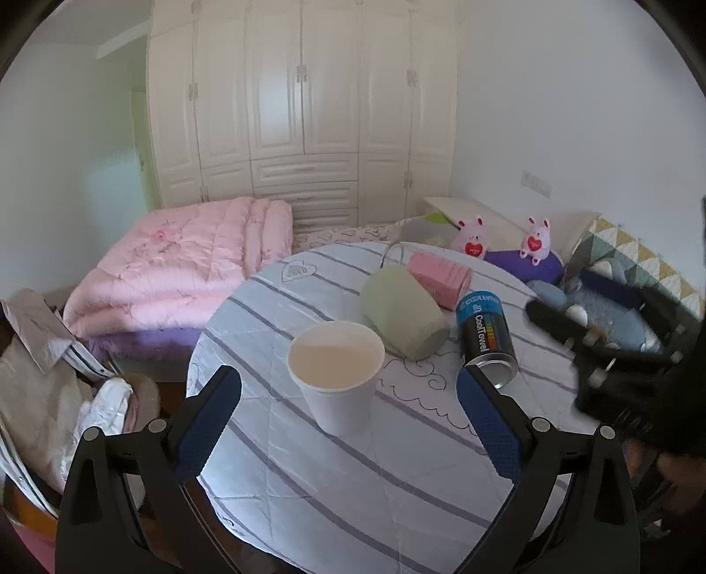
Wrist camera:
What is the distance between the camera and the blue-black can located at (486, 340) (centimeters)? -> 24.5 cm
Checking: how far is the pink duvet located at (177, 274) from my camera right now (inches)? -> 29.7 in
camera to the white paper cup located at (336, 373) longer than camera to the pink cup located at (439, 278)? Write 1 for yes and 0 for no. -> 0
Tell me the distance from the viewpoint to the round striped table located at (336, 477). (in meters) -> 0.190 m
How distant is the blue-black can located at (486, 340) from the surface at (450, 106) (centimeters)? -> 211.8 cm
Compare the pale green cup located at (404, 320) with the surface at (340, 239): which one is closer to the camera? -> the pale green cup located at (404, 320)
